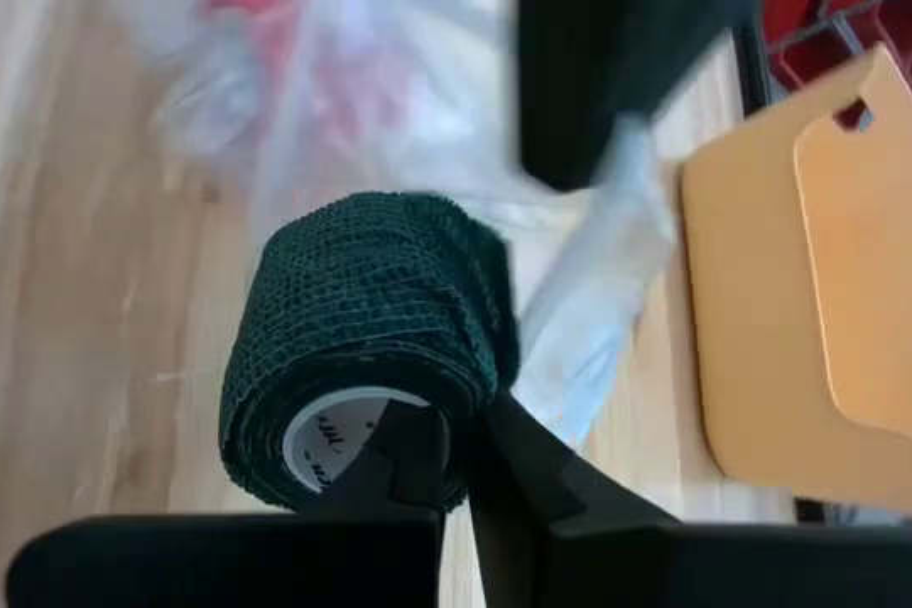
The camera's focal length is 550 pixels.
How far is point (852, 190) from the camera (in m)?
0.410
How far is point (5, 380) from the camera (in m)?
0.130
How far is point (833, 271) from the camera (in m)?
0.436
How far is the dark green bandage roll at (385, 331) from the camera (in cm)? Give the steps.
Actual size ≈ 5.4 cm
Opposite edges: (223, 386), (509, 289)
Apparent size = sqrt((509 - 223)^2 + (386 - 289)^2) = 302 px
Depth = focal length * actual size / apparent size = 550 * 5.4 / 302 = 9.8 cm
